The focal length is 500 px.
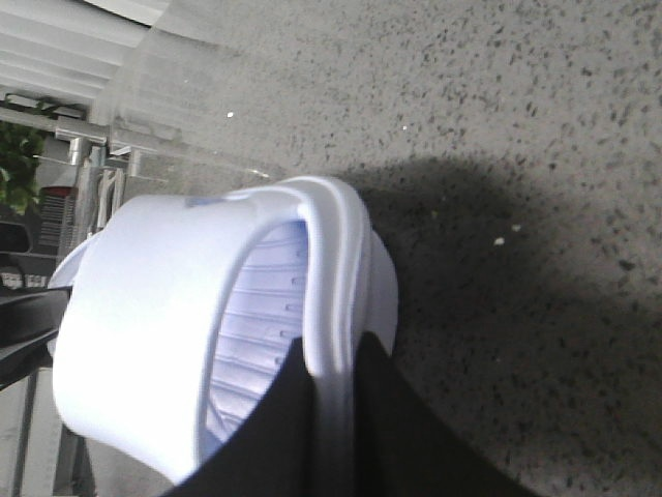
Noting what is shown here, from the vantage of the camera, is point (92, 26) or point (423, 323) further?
point (92, 26)

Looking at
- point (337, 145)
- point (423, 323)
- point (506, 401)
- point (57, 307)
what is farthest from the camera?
point (57, 307)

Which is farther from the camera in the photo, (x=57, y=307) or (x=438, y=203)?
(x=57, y=307)

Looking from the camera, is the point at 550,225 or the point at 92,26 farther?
the point at 92,26

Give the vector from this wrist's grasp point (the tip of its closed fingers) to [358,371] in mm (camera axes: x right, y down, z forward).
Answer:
(4, -6, -21)

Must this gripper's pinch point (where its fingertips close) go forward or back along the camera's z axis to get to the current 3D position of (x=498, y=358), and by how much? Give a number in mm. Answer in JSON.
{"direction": "forward", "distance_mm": 30}

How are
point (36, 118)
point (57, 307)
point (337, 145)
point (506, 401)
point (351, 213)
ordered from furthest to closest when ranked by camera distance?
1. point (36, 118)
2. point (57, 307)
3. point (337, 145)
4. point (506, 401)
5. point (351, 213)

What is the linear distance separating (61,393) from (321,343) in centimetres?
13.3

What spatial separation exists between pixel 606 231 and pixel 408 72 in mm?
109

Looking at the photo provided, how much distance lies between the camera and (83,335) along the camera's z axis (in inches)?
6.94

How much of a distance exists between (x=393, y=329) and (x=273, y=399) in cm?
10.0

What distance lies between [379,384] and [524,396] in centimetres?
6.7

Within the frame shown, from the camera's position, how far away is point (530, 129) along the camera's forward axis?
0.491 feet

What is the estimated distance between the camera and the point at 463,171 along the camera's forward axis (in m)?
0.170

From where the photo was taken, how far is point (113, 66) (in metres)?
1.024

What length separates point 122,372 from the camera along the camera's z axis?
15.7 centimetres

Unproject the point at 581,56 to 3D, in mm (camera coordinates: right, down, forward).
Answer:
(67, -49, 139)

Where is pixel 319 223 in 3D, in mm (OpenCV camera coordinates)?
(-4, -3, 120)

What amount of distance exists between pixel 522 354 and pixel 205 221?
0.338 feet

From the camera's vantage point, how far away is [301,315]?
0.588 ft

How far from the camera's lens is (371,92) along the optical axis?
8.85 inches

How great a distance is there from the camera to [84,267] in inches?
7.57

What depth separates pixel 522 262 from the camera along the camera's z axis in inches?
5.71

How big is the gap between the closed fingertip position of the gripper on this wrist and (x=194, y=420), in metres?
0.042

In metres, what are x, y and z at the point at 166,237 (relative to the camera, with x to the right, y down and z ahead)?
(-0.056, 0.000, 0.169)

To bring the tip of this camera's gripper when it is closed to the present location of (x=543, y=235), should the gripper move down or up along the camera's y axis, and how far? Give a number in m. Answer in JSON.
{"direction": "up", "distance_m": 0.032}

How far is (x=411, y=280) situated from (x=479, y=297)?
0.107 ft
